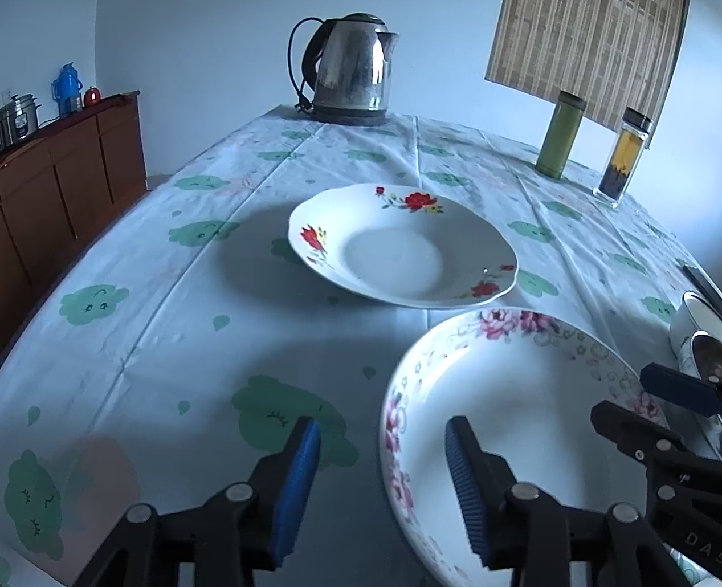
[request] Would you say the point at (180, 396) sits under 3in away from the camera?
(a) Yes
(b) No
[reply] b
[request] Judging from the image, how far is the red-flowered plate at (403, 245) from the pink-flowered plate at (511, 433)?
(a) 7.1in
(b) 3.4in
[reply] a
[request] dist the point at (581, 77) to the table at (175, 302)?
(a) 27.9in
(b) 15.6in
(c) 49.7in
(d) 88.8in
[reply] d
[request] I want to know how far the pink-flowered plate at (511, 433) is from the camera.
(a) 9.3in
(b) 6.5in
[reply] b
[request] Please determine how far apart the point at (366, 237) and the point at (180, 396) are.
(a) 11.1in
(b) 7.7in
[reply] b
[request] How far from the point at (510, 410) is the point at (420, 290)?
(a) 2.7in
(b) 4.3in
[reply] b
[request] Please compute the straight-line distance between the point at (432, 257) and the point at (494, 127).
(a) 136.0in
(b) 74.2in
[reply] b
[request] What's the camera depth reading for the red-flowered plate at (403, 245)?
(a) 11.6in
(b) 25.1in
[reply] a
